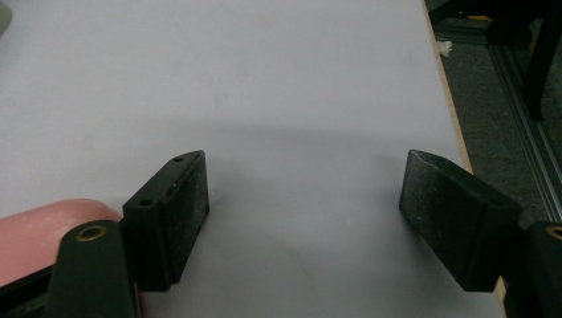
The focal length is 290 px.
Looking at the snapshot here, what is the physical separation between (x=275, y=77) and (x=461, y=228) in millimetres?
97

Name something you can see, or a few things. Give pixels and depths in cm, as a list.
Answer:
- pink soap bar (40, 229): 7.2 cm

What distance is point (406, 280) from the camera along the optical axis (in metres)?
0.10

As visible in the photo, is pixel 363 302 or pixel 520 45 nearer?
pixel 363 302

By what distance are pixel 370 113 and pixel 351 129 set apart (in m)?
0.01

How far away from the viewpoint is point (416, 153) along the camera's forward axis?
8.7 centimetres

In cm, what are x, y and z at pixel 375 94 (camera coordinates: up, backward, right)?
(2.9, -13.0, 4.3)

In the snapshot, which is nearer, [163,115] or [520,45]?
[163,115]

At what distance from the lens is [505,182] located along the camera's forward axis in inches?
33.85

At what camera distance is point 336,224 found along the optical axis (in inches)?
4.07

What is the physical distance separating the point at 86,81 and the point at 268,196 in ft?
0.34

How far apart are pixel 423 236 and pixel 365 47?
0.329ft

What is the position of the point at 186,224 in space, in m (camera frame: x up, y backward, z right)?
(-0.017, -0.075, -0.025)

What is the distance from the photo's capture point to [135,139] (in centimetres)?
11.9

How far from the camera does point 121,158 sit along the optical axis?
0.378 ft

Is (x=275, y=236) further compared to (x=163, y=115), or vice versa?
(x=163, y=115)

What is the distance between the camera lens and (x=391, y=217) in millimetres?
105

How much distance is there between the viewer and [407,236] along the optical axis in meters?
0.10
